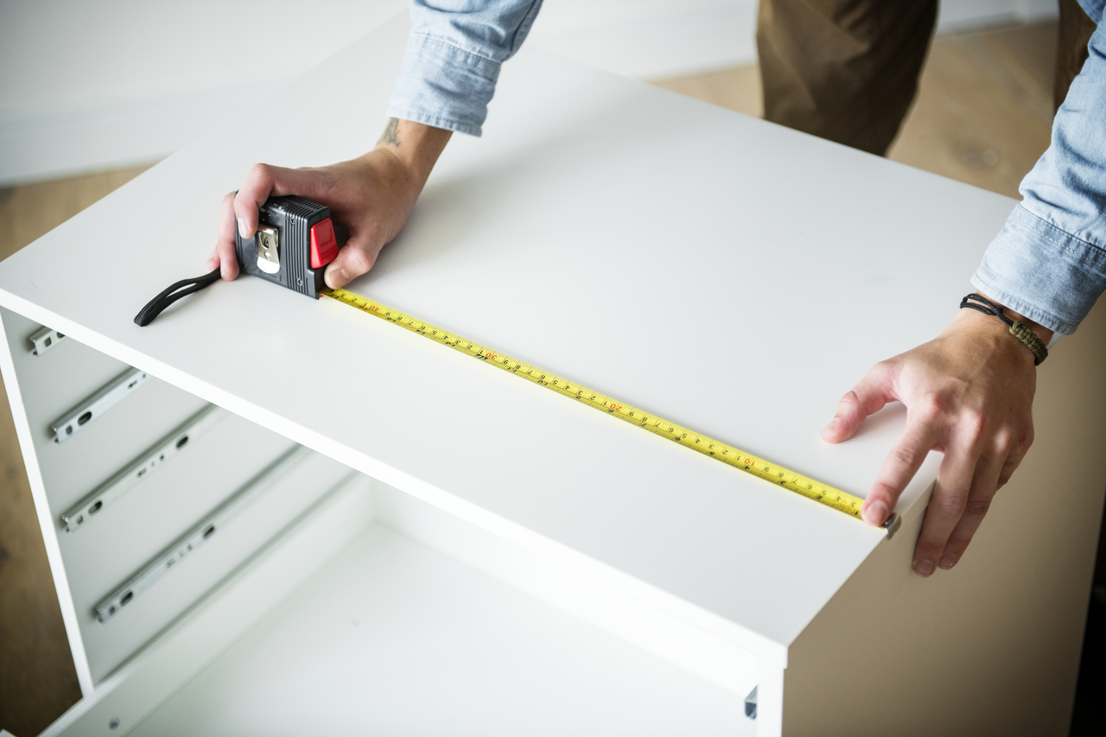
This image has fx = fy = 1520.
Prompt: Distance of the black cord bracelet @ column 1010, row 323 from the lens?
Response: Roughly 98.4 centimetres.

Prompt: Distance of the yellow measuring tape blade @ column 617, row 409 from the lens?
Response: Roughly 98.2 centimetres.

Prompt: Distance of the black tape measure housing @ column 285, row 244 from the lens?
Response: Roughly 106.2 centimetres.

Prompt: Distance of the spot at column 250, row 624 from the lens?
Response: Roughly 135.7 centimetres.

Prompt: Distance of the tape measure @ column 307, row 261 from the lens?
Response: Roughly 105.9 centimetres.

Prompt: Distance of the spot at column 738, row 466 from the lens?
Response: Roughly 94.5 centimetres.

